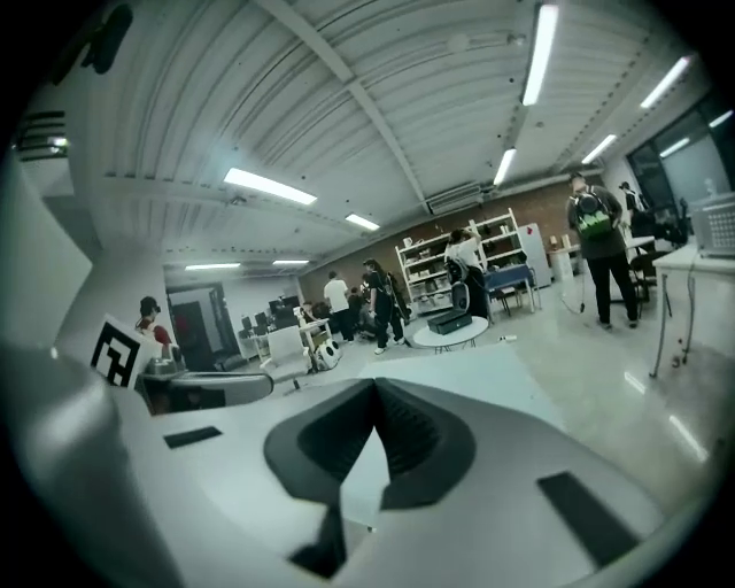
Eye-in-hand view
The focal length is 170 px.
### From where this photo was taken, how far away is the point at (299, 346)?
209.5 cm.

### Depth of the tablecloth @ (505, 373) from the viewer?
46.9 cm from the camera.

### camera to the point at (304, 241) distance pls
Estimated at 450.8 cm.

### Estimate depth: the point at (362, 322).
I'd say 364.4 cm.

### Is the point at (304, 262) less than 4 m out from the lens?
No.

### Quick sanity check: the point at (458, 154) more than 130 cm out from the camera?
Yes.

